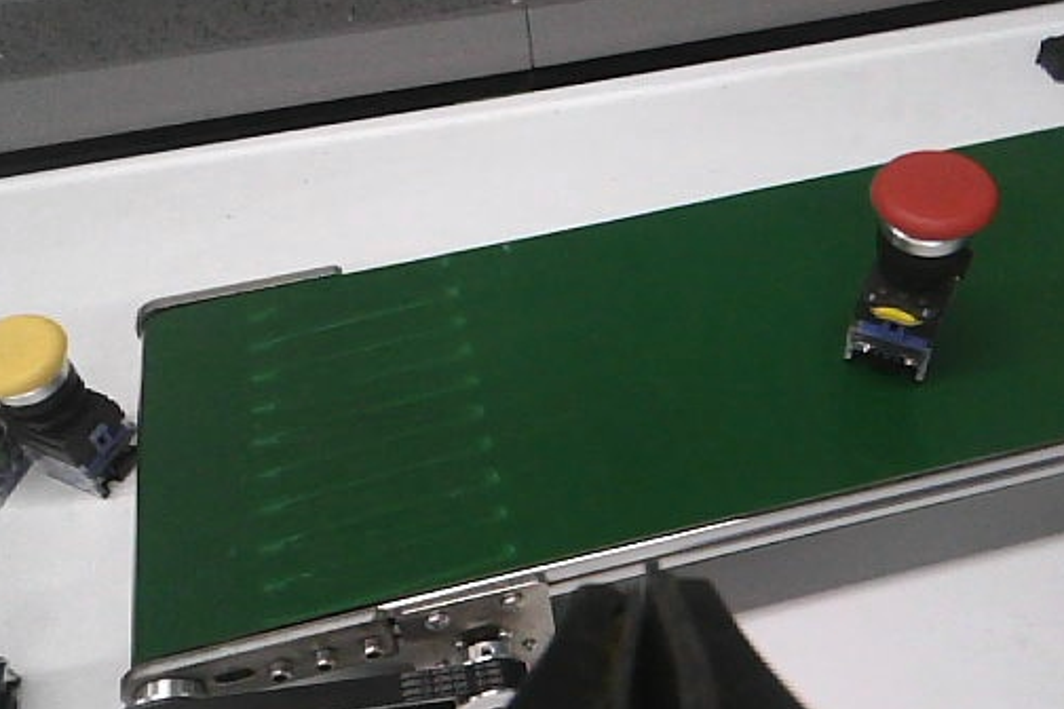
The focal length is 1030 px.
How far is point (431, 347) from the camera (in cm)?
38.6
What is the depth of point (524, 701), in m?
0.090
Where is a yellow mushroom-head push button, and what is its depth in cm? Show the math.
Position in the image: (70, 427)
Endpoints: (15, 440), (81, 377)
Size in the image = sqrt((81 - 15)**2 + (440 - 377)**2) = 91 px
True size ~ 3.6 cm
Distance = focal length * true size / size in the image = 1030 * 3.6 / 91 = 40.7 cm
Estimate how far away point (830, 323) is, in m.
0.385
